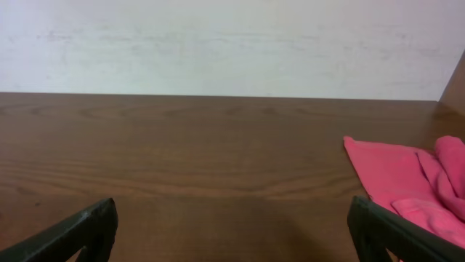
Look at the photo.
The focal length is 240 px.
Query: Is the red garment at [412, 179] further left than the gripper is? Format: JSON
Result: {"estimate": false}
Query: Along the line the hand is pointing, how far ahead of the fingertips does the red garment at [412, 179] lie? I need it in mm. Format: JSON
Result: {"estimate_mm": 214}
